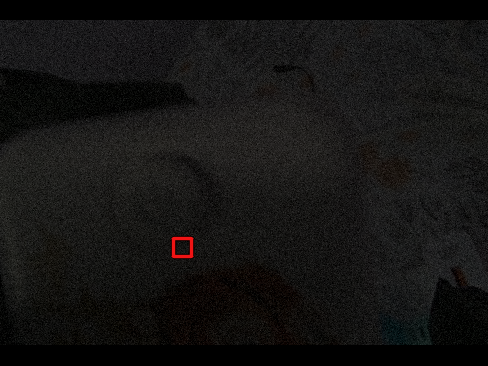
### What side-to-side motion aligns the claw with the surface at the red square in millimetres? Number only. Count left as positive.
9

